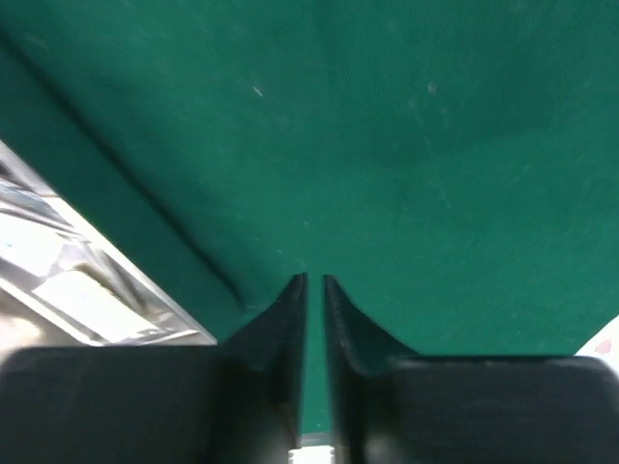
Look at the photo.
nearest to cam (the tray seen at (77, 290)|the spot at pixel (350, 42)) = spot at pixel (350, 42)
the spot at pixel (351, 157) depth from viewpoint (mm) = 171
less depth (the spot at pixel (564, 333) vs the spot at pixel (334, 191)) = spot at pixel (334, 191)
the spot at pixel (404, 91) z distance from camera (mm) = 151
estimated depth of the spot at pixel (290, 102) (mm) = 157
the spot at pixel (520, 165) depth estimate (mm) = 168
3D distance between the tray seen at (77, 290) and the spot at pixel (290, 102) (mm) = 188
